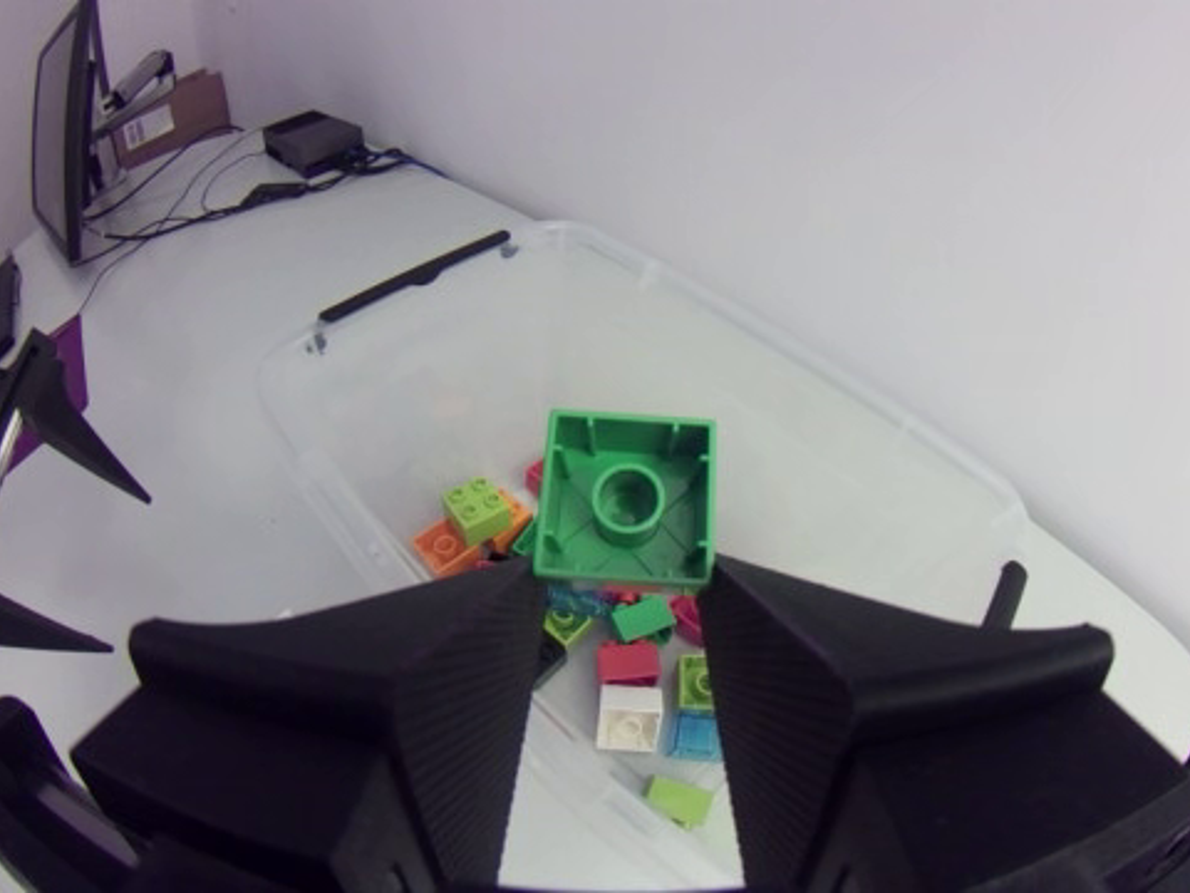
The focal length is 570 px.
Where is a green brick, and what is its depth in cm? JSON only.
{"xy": [630, 497], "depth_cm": 10.6}
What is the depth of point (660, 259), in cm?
57.0
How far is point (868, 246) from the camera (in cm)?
41.5
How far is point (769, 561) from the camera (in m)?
0.295
